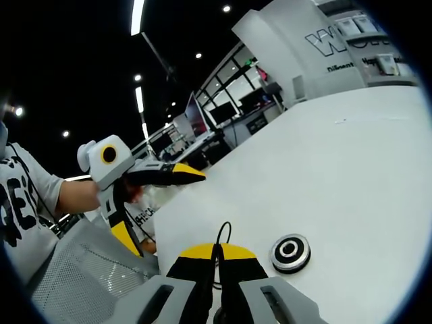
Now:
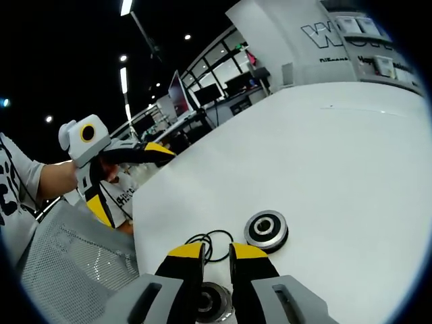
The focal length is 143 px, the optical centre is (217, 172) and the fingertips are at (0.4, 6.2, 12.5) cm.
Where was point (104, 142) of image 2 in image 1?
[128, 164]
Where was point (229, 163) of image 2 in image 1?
[251, 186]
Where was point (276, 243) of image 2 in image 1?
[299, 264]
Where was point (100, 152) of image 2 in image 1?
[123, 174]
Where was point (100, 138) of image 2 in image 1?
[123, 160]
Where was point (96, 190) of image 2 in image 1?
[121, 216]
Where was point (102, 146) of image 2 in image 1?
[125, 168]
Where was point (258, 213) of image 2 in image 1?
[284, 237]
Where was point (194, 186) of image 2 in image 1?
[218, 209]
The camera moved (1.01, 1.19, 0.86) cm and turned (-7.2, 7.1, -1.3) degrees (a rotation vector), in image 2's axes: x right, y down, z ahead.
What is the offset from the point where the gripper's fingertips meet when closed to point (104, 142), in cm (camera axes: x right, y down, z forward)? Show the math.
Same point in image 1: (128, 164)
Lens distortion: too large to triangulate
Depth ~ 18.4 cm
Right of the camera ~ -19.1 cm
Down from the camera ~ -5.0 cm
From the fingertips = (right, down, depth) - fingertips = (-19.1, -5.0, 18.4) - (0.4, 6.2, 12.5) = (-19.5, -11.2, 5.9) cm
Is that point where the fingertips would close? no
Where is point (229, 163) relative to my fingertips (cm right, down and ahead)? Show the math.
Same point in image 1: (251, 186)
Lens distortion: small
Corrected for the turn = (251, 186) rotated by (7.2, -7.1, 1.3) degrees = (232, 168)
Shift in y = 168 - 163 = 5 px, too small to triangulate
Depth ~ 29.8 cm
Right of the camera = (x - centre x) * depth / focal length = (229 - 217) * 29.8 / 143 = 2.5 cm
Down from the camera = (y - centre y) * depth / focal length = (163 - 172) * 29.8 / 143 = -1.9 cm
From the fingertips = (right, down, depth) - fingertips = (2.5, -1.9, 29.8) - (0.4, 6.2, 12.5) = (2.1, -8.1, 17.3) cm
Is that point where the fingertips would close? no
